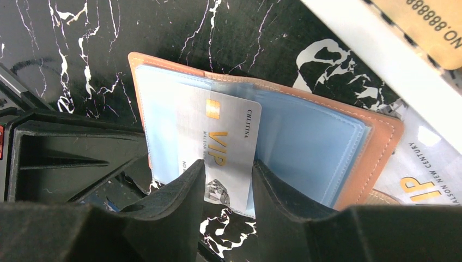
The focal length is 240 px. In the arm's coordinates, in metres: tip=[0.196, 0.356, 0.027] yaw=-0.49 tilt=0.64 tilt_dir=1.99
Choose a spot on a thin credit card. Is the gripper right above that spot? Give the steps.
Thin credit card: pixel (217, 117)
Where the gripper would land: (230, 161)
Gap right in the picture: about -0.009 m
Gap up in the picture: about 0.029 m
Picture right, in the arm's axes = (cos(yaw), sin(yaw)) = (cos(-0.49), sin(-0.49)) = (0.882, -0.471)
Picture up, in the arm's axes = (-sin(yaw), cos(yaw)) = (0.471, 0.882)
Move = gap right * picture right + gap up * picture up = -0.009 * (0.882, -0.471) + 0.029 * (0.471, 0.882) = (0.006, 0.030) m
Goal = tip + move = (0.196, 0.356) + (0.006, 0.030) = (0.202, 0.386) m
Distance to move = sqrt(0.006^2 + 0.030^2) = 0.031 m
Lined up (within 0.02 m)? 0.031 >= 0.02, so no
